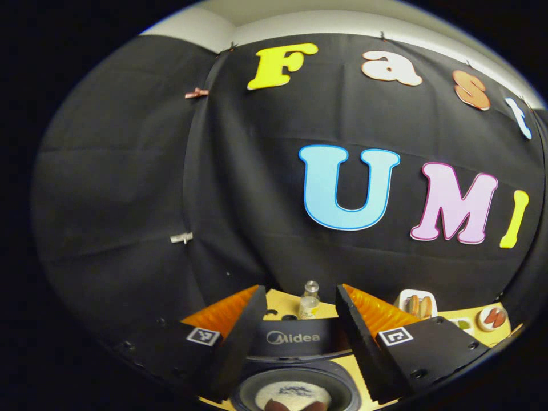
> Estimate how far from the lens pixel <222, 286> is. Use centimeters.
86.6 centimeters.
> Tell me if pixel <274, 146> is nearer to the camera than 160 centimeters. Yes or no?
Yes.
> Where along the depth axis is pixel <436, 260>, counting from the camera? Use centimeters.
45.7 centimeters.
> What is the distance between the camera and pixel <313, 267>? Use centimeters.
66.9 centimeters.
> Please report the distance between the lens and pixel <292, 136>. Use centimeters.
63.1 centimeters.
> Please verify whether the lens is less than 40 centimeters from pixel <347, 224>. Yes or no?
No.
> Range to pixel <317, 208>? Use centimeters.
62.8 centimeters.
